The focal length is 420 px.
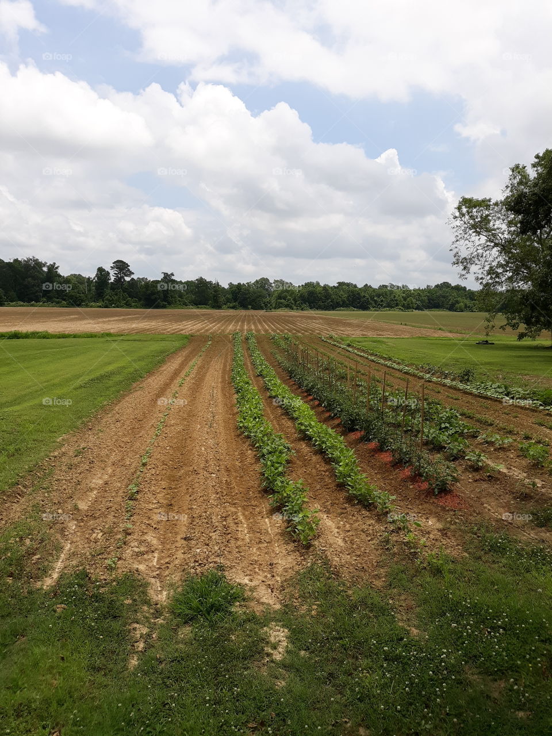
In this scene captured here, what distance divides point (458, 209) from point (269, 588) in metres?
46.4

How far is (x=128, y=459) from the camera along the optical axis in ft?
41.5

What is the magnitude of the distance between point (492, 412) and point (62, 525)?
14727 millimetres

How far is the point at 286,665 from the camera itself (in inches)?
217

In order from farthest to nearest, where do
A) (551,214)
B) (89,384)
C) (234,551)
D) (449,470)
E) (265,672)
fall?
(551,214) > (89,384) > (449,470) > (234,551) > (265,672)

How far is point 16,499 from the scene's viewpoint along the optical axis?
9.90 metres

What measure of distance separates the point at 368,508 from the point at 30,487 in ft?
27.2

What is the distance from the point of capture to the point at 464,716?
4.76 meters

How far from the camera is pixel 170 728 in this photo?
15.4 feet

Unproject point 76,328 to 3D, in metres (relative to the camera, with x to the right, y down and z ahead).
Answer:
(-26.43, -5.23, 56.06)

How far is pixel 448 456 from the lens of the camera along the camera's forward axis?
12.2m

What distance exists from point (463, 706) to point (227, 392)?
17646mm

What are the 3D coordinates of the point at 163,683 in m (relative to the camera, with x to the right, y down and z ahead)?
(-1.40, 3.92, 5.25)

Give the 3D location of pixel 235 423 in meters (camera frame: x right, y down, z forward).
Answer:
(-1.57, 2.15, 16.34)

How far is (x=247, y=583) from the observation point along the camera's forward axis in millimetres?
7199

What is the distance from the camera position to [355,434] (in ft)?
48.8

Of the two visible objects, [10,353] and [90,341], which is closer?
[10,353]

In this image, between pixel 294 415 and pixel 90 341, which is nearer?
pixel 294 415

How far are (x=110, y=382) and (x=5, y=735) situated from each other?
19.3 metres

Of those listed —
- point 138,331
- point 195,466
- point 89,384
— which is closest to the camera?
point 195,466

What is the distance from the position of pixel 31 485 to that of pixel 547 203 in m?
33.8

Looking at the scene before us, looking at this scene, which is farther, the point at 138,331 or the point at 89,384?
the point at 138,331

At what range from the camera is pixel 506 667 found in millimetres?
5309
